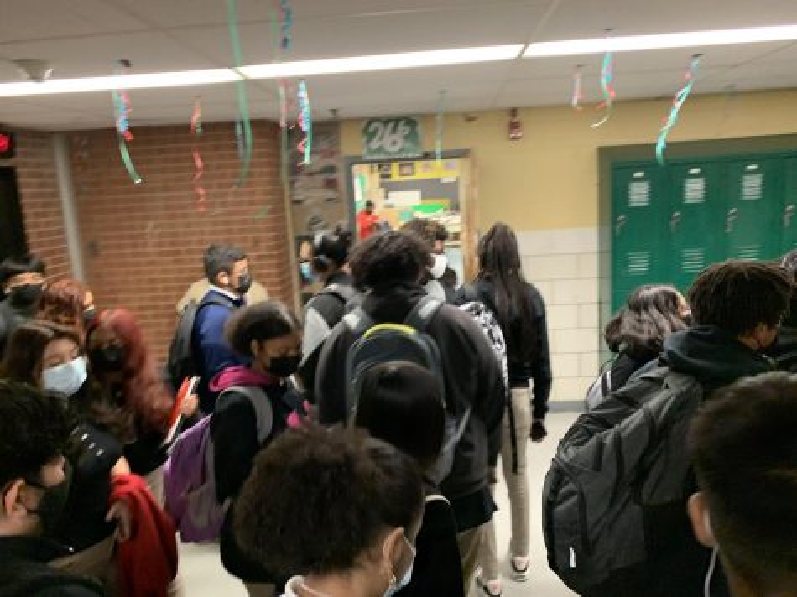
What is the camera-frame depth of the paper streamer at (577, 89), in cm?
319.5
